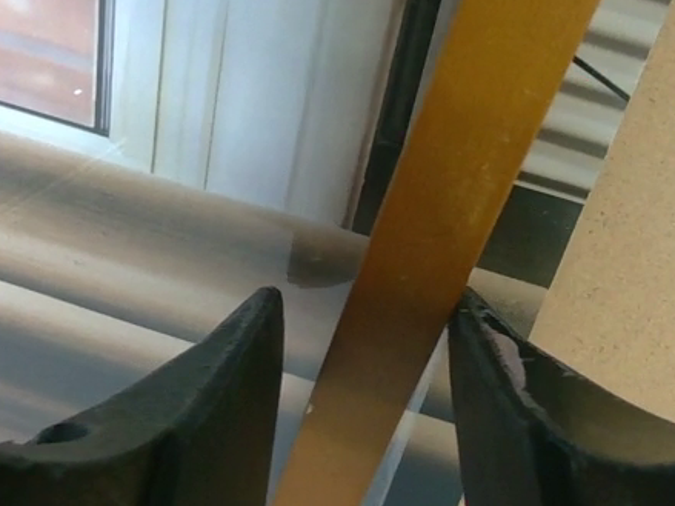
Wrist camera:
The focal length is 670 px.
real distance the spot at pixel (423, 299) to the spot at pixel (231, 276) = 5 centimetres
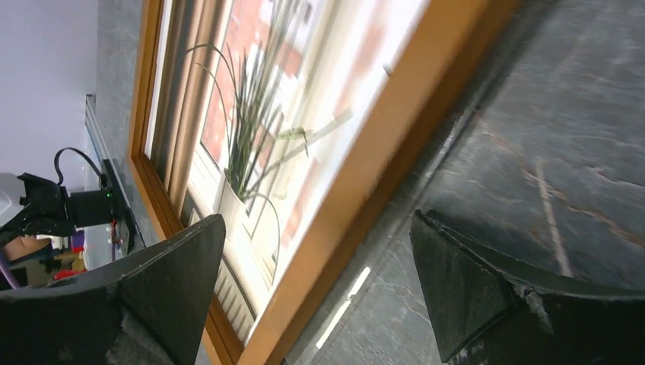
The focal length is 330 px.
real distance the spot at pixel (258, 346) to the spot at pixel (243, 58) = 21 centimetres
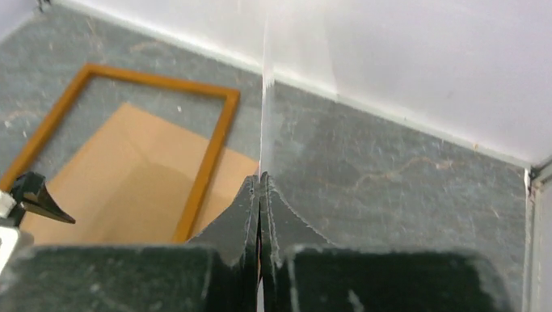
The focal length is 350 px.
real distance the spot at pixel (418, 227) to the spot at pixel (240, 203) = 53 centimetres
